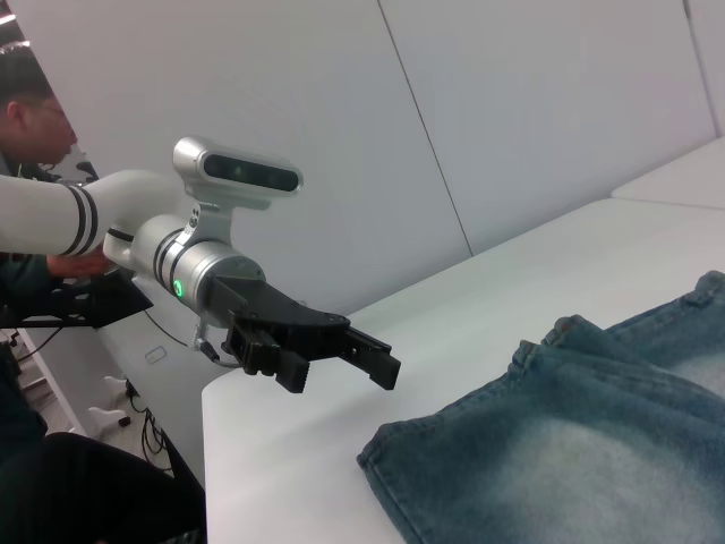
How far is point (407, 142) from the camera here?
2.907ft

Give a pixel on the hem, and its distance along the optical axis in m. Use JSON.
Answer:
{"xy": [453, 425], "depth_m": 0.512}

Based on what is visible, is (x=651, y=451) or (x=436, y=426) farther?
(x=436, y=426)

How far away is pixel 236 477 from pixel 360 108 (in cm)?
48.3

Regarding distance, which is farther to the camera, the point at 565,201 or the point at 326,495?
the point at 565,201

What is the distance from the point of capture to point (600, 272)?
0.693m

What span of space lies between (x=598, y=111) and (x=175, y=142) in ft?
1.824

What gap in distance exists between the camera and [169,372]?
1672 millimetres

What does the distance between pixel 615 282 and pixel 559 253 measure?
0.145 metres

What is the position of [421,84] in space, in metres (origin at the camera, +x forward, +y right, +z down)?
(0.875, 0.066, -0.241)

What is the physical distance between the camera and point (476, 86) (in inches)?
35.07

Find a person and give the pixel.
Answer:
(28,113)

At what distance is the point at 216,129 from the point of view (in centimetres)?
82.7

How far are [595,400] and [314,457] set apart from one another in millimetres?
229

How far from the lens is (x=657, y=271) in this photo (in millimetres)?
642

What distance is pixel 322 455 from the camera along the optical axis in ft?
1.845

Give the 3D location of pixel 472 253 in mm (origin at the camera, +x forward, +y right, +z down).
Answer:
(938, 141, -28)

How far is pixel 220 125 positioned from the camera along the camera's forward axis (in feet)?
2.712

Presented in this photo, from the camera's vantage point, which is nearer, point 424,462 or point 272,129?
point 424,462
